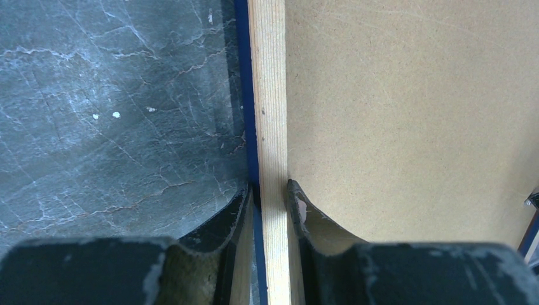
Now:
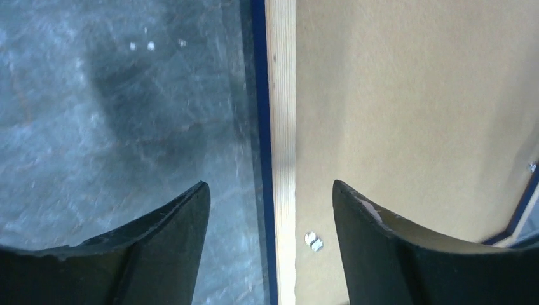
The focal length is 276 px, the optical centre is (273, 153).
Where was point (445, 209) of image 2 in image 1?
hidden
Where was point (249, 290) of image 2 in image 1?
out of view
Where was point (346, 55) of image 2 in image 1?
[341, 100]
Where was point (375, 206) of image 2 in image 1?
on the gripper
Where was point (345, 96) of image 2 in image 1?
[341, 140]
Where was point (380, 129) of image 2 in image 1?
[378, 171]
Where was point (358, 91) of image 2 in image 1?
[355, 135]
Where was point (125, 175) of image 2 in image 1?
hidden
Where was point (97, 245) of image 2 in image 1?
on the gripper
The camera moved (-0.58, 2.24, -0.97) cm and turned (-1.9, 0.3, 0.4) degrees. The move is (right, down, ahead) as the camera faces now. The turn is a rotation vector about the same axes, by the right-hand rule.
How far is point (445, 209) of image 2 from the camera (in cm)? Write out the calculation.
In image 1: hidden, so can't triangulate
Depth ≈ 28.5 cm
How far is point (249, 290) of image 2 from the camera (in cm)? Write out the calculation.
In image 1: out of view, so can't triangulate
Depth ≈ 21.9 cm
